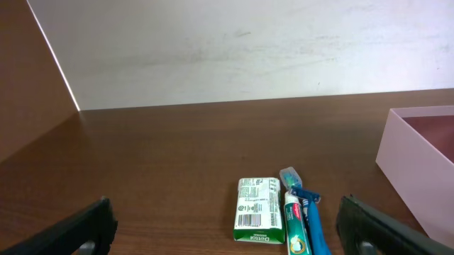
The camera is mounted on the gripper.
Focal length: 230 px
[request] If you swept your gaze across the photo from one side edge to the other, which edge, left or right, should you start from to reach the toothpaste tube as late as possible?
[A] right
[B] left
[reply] [B]
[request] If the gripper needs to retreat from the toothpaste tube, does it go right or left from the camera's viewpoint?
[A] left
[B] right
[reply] [A]
